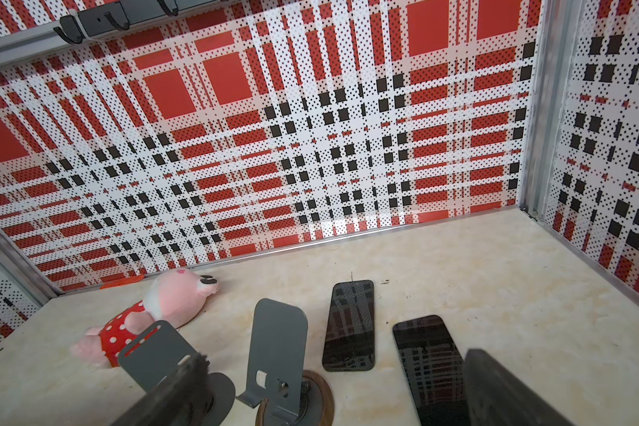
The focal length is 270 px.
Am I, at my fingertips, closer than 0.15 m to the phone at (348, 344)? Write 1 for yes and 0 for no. 0
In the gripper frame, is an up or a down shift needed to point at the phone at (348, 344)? down
